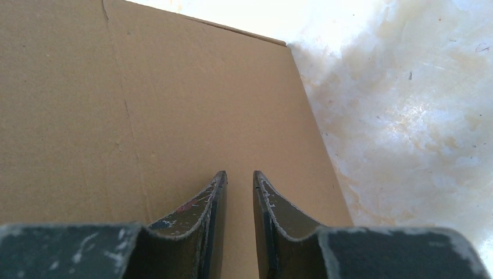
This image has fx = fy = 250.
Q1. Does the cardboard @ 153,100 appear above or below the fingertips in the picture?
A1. above

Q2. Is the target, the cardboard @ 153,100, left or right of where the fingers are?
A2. left

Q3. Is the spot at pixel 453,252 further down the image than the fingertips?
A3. yes

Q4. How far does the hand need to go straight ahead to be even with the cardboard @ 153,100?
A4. approx. 33mm

